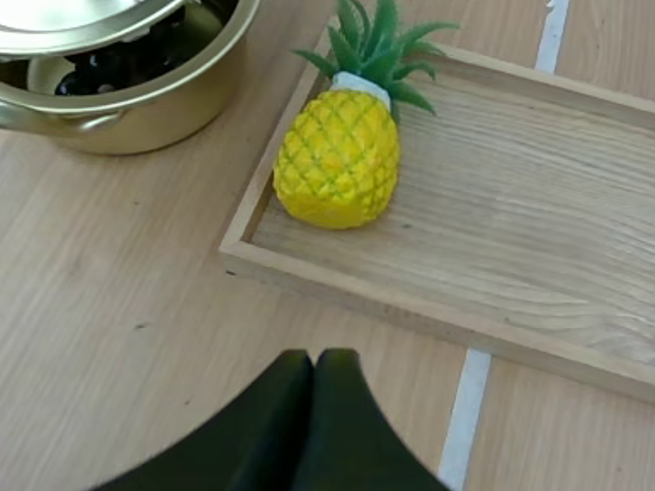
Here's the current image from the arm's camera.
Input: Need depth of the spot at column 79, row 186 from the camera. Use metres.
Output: 0.370 metres
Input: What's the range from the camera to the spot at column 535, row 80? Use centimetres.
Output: 35.8 centimetres
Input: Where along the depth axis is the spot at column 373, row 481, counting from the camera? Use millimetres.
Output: 73 millimetres
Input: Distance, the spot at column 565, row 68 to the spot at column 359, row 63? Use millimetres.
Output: 147 millimetres
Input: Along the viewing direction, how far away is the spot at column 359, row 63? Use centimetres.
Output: 32.4 centimetres
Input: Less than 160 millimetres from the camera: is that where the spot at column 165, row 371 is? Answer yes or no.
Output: no
